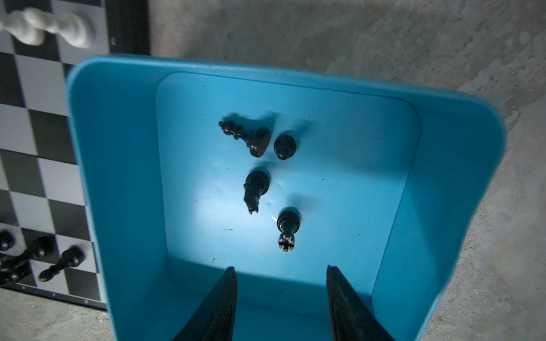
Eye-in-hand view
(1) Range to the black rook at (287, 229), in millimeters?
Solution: ~137 millimeters.
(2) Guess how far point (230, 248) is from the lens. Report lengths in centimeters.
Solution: ~16.5 centimeters.
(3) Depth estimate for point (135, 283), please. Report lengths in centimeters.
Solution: ~13.5 centimeters.
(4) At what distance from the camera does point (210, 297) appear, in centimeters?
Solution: ~7.1 centimeters.
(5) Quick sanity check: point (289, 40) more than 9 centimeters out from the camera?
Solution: Yes.
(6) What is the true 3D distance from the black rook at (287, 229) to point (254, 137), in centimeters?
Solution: ~6.5 centimeters.
